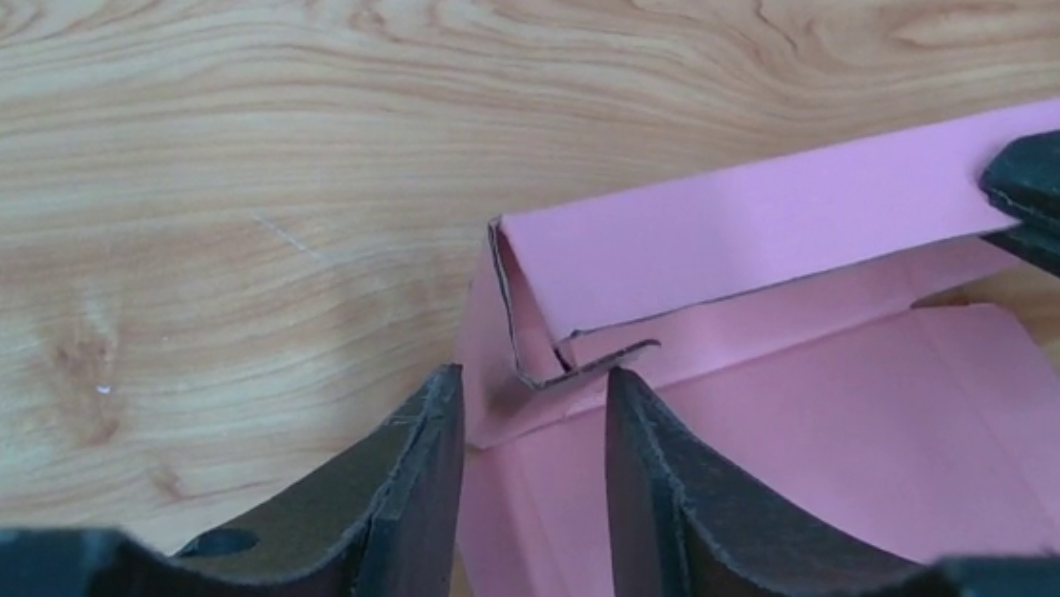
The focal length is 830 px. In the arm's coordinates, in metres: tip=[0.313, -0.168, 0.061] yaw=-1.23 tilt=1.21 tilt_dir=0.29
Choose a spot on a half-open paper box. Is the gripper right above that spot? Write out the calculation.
Half-open paper box: pixel (734, 279)
Spot straight below the gripper: (531, 384)
Offset right in the picture ≈ 0.026 m
Offset up in the picture ≈ 0.011 m
Picture right, in the arm's axes = (cos(yaw), sin(yaw)) = (cos(-1.23), sin(-1.23)) = (0.334, -0.942)
Picture up, in the arm's axes = (-sin(yaw), cos(yaw)) = (0.942, 0.334)
Move = offset right × picture right + offset up × picture up = 0.026 × (0.334, -0.942) + 0.011 × (0.942, 0.334) = (0.019, -0.021) m
New position = tip + move = (0.313, -0.168) + (0.019, -0.021) = (0.332, -0.189) m
Distance to move = √(0.019² + (-0.021)²) = 0.028 m
Lined up (within 0.02 m)? 0.028 ≥ 0.02, so no
